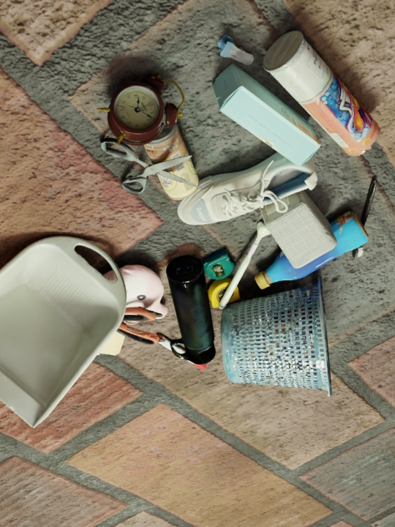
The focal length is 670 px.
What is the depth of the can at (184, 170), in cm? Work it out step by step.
Edges: (161, 134), (188, 196)
Physical span: about 10.4 cm
Span in pixels = sqrt((188 - 161)^2 + (196 - 134)^2) = 68 px
Distance from the camera = focal length * physical span / span in pixels = 670 * 10.4 / 68 = 102.5 cm
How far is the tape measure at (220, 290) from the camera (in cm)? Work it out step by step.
Edges: (208, 297), (237, 287)
Physical span: about 5.9 cm
Span in pixels = sqrt((237 - 208)^2 + (297 - 287)^2) = 31 px
Distance from the camera = focal length * physical span / span in pixels = 670 * 5.9 / 31 = 127.5 cm
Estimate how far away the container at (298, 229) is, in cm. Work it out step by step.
Edges: (281, 198), (317, 258)
Physical span: about 12.1 cm
Span in pixels = sqrt((317 - 281)^2 + (258 - 198)^2) = 70 px
Distance from the camera = focal length * physical span / span in pixels = 670 * 12.1 / 70 = 115.8 cm
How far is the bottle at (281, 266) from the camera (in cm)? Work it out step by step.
Edges: (256, 283), (361, 225)
Physical span: about 21.9 cm
Span in pixels = sqrt((361 - 256)^2 + (283 - 225)^2) = 120 px
Distance from the camera = focal length * physical span / span in pixels = 670 * 21.9 / 120 = 122.3 cm
